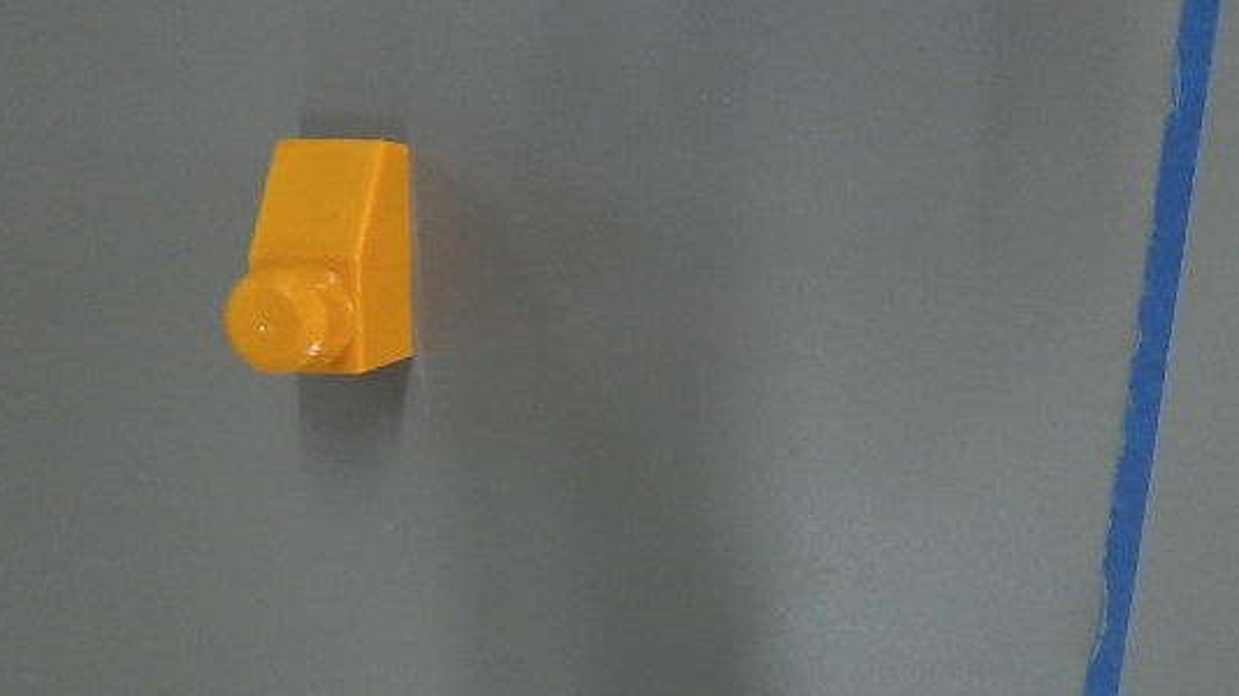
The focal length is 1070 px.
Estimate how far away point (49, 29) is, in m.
0.318
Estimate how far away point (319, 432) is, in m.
0.328
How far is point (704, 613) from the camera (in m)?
0.326
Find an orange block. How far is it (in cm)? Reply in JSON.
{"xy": [321, 302], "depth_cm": 27.4}
